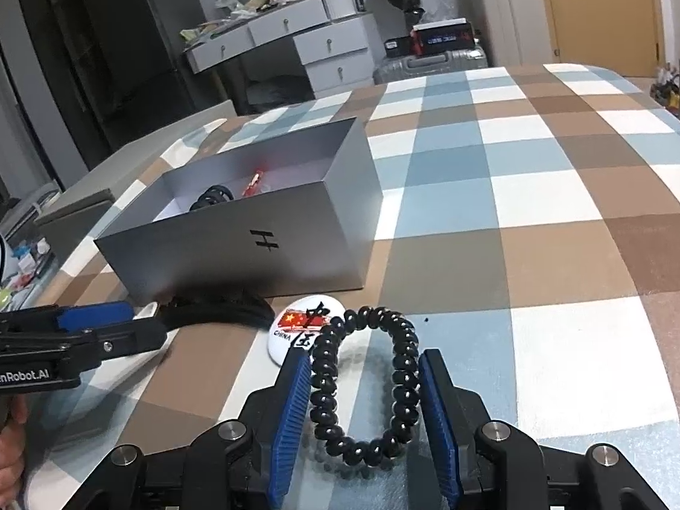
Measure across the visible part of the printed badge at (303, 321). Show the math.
Physical size ~ 4.3 cm
Edges: (268, 356), (329, 296)
Apparent size = sqrt((329 - 268)**2 + (356 - 296)**2) = 86 px
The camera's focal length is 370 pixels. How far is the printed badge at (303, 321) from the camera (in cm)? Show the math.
Distance = focal length * physical size / apparent size = 370 * 4.3 / 86 = 18.5 cm
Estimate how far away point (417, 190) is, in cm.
26.2
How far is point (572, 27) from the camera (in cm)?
156.2
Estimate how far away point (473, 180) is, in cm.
25.3
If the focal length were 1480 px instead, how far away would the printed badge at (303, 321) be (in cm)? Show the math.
Distance = focal length * physical size / apparent size = 1480 * 4.3 / 86 = 74.0 cm
